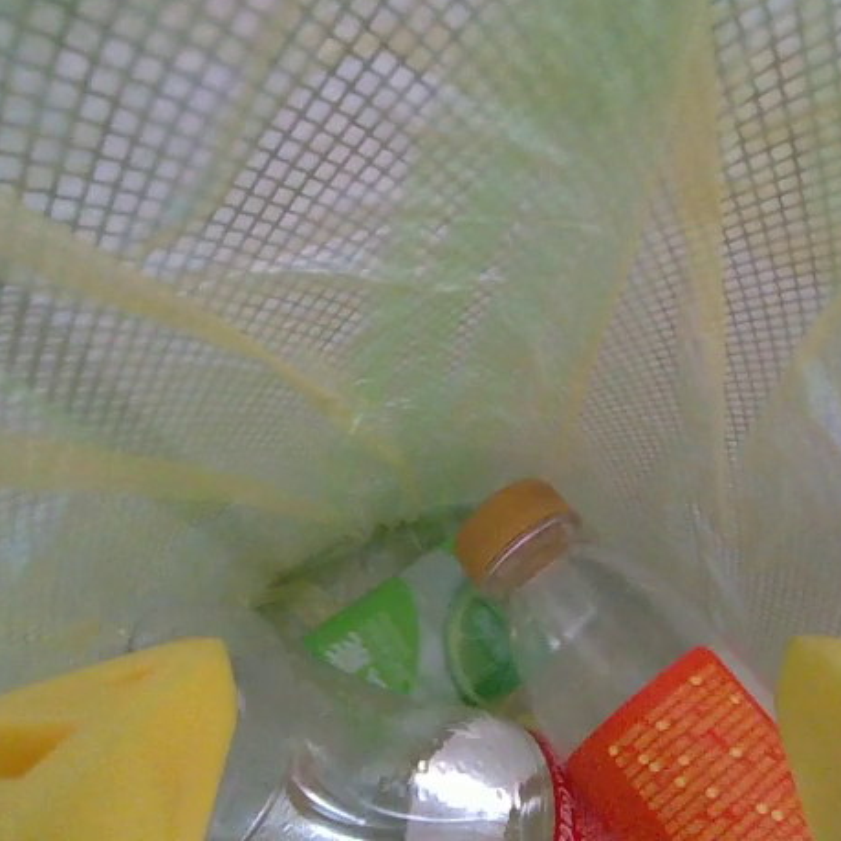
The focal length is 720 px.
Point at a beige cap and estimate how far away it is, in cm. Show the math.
Position in the image: (519, 506)
Edge pixels: (458, 559), (552, 488)
Size in the image = sqrt((552 - 458)**2 + (559 - 488)**2) = 118 px
Real size ~ 3.8 cm
Distance = focal length * real size / size in the image = 720 * 3.8 / 118 = 23.2 cm
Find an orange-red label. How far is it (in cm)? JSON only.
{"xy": [686, 766], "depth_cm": 18.0}
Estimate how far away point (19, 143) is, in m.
0.07
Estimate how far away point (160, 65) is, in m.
0.07
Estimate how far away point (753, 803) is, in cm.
17.6
